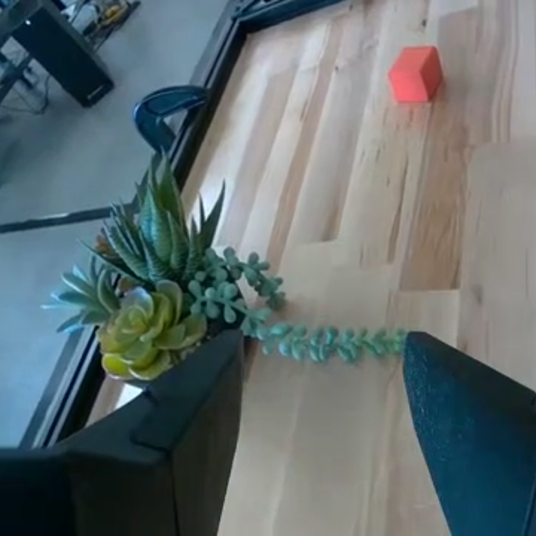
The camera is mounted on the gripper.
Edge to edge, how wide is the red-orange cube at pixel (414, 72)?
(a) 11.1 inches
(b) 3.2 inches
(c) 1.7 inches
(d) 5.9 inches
(c)
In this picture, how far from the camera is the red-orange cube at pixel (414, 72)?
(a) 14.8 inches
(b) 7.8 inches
(a)
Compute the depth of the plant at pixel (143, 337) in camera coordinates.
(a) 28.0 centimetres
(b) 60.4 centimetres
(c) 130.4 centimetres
(a)
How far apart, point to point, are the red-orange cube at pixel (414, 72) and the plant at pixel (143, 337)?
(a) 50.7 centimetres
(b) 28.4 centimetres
(b)
